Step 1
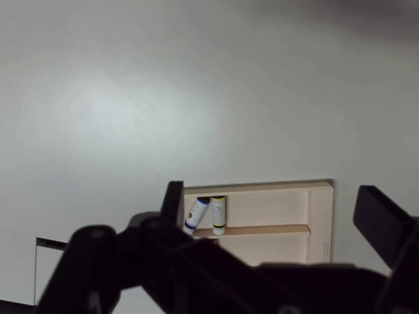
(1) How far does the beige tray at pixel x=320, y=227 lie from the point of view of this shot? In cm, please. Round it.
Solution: about 57 cm
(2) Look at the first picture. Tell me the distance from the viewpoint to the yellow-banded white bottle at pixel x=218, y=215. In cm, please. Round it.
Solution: about 57 cm
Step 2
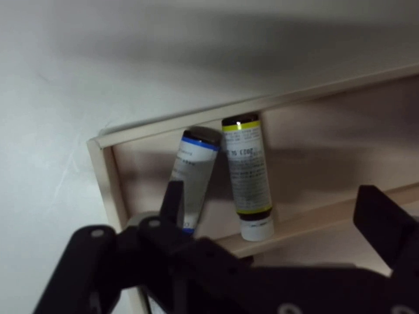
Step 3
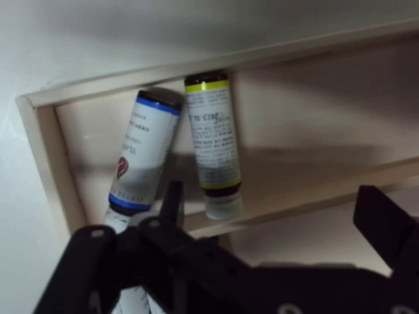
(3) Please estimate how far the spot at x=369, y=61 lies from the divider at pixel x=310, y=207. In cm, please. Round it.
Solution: about 9 cm
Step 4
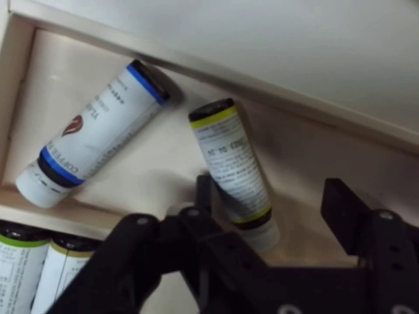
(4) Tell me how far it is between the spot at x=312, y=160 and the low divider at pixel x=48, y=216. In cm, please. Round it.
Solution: about 14 cm
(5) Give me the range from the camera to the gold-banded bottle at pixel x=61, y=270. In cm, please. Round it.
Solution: about 15 cm
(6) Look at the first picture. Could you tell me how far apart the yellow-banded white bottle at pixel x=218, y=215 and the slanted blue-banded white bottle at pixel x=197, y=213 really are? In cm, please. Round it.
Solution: about 4 cm
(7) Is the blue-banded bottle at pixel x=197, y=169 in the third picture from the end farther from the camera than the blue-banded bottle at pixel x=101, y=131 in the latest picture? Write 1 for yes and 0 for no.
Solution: 1
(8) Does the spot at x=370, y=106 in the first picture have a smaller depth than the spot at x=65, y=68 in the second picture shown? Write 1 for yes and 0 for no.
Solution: 0
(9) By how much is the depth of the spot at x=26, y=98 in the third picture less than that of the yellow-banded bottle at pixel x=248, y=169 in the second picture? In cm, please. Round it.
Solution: 5 cm
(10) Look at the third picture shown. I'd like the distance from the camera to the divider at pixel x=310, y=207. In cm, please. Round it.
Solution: about 19 cm
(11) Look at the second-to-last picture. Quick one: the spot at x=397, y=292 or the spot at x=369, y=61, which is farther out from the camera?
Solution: the spot at x=369, y=61
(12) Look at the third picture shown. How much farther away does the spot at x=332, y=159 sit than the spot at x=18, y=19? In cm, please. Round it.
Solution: about 4 cm
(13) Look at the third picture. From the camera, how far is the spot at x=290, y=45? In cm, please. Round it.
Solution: about 17 cm
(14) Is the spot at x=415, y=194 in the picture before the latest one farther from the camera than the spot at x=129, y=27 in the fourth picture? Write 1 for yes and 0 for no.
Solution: 1
